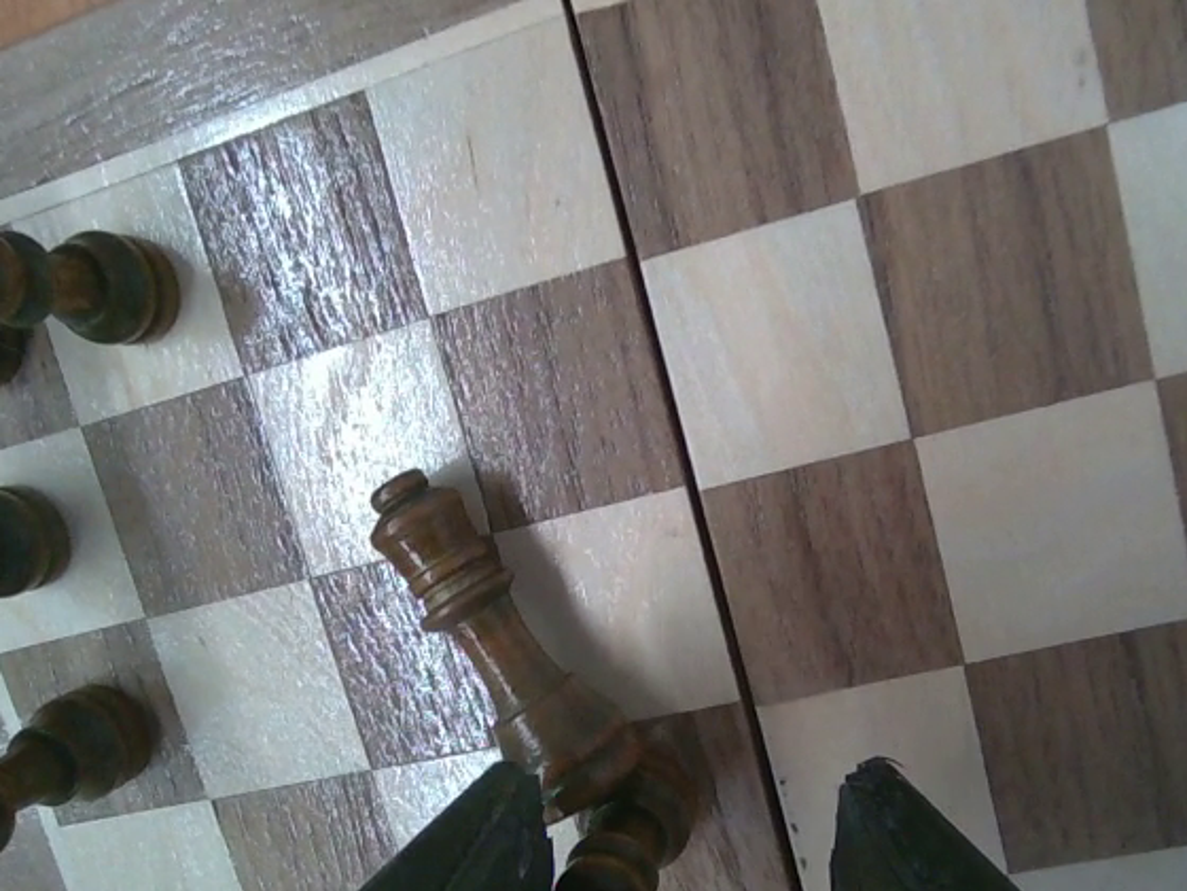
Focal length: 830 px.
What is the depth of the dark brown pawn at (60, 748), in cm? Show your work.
Physical span ~ 1.5 cm
Edges: (40, 709), (85, 798)
Span in pixels = sqrt((85 - 40)**2 + (798 - 709)**2) = 100 px
Depth = focal length * physical span / span in pixels = 830 * 1.5 / 100 = 12.4 cm
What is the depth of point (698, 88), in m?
0.102
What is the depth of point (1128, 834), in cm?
10.9
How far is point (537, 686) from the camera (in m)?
0.106
